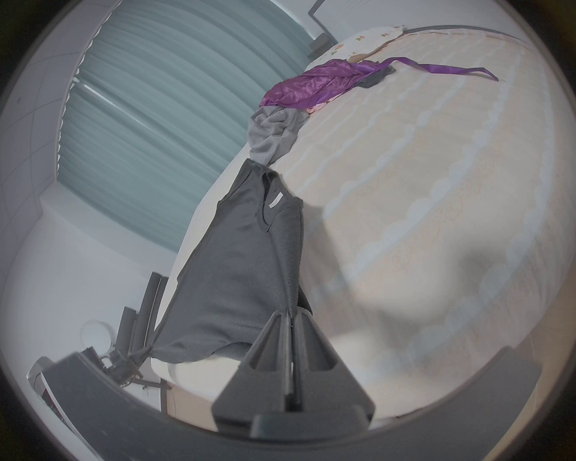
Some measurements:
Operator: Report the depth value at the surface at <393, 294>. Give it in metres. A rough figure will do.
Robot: 0.09 metres
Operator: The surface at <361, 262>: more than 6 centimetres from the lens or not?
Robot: Yes
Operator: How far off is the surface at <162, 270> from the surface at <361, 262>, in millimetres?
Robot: 2844 millimetres
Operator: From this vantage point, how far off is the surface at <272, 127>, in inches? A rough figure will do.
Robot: 14 inches
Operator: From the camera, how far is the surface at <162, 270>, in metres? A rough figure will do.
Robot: 2.01 metres
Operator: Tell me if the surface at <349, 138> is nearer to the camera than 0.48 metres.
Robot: Yes
